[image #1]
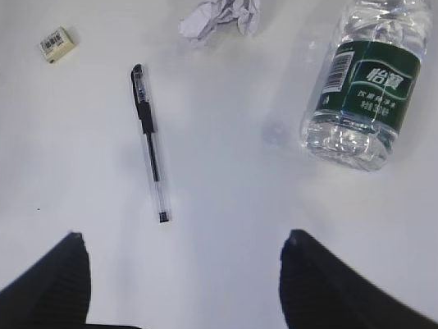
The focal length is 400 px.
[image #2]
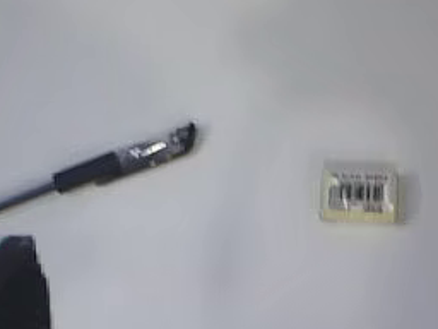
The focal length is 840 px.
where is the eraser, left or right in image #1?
left
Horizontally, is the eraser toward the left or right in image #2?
right
